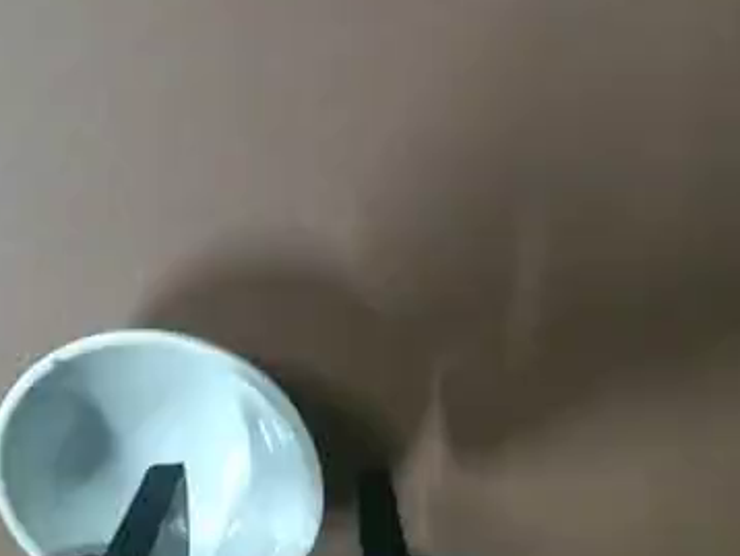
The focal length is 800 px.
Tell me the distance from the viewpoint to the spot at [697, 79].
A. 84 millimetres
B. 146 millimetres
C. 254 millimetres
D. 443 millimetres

B

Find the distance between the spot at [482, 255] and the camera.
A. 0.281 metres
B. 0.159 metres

B

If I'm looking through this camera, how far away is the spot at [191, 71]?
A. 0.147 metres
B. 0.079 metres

A

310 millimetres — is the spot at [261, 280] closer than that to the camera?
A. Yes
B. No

A

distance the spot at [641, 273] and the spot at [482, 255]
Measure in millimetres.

31 millimetres

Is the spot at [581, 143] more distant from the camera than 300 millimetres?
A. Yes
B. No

B

